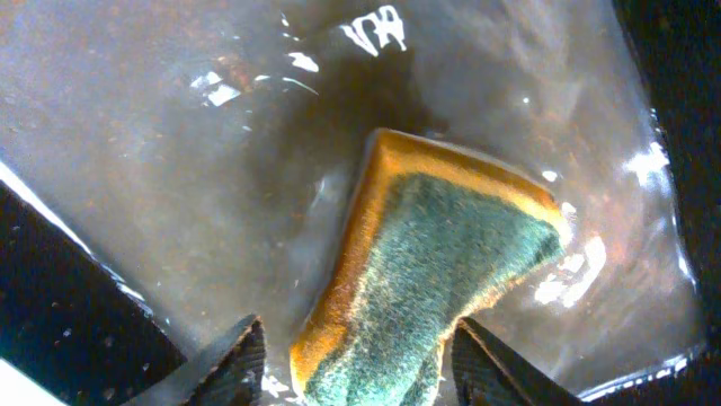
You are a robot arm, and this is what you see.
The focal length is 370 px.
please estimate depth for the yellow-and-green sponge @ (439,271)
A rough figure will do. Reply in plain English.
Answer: Depth: 101 mm.
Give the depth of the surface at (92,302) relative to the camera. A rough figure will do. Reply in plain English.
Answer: It's about 120 mm away.
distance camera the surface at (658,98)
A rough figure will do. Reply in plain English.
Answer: Close to 101 mm.
